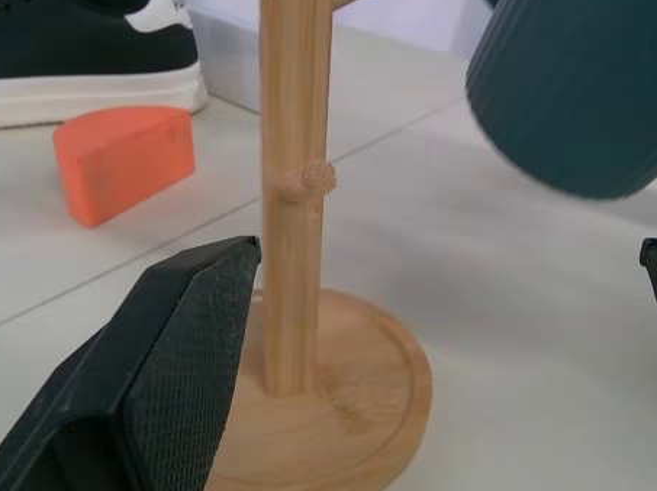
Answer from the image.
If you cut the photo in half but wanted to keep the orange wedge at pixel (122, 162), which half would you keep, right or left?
left
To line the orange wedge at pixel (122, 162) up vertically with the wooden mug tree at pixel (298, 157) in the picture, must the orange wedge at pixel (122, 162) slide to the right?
yes
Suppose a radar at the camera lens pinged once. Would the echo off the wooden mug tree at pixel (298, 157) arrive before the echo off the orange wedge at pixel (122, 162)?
yes
